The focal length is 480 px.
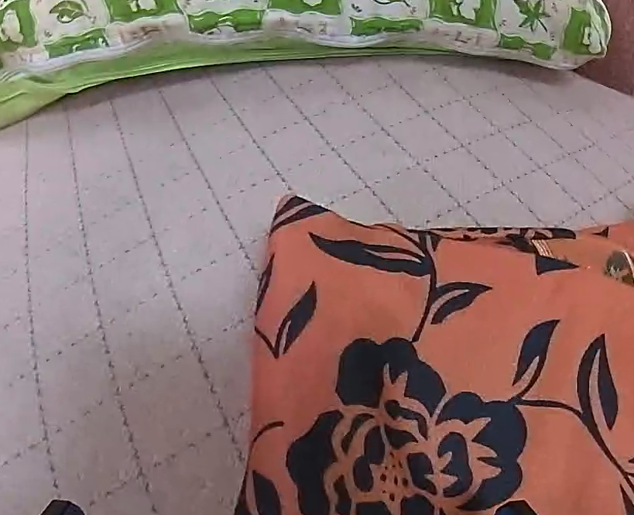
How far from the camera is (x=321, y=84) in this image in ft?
1.03

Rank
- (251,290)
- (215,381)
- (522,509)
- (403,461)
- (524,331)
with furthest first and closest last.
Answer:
1. (251,290)
2. (215,381)
3. (524,331)
4. (403,461)
5. (522,509)

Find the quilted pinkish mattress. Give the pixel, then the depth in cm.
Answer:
[39,314], 19.5 cm

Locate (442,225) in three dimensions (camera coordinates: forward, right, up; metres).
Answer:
(0.219, 0.059, 0.016)

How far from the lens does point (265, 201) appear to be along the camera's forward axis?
23.4cm

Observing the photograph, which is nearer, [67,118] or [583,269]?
[583,269]

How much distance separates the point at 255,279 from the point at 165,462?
8.5cm

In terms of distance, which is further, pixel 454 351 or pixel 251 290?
pixel 251 290

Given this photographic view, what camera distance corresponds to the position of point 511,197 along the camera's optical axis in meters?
0.23

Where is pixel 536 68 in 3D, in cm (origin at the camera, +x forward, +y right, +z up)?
(34.7, 18.0, 16.7)

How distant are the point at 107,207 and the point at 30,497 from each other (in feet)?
0.51

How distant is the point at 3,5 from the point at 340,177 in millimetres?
277

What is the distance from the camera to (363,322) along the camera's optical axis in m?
0.14

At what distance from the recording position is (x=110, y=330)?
187 millimetres

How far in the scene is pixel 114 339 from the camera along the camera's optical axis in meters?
0.18

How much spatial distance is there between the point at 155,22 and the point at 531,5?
0.25 metres

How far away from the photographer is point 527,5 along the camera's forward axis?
0.28 meters

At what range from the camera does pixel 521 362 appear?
134 millimetres
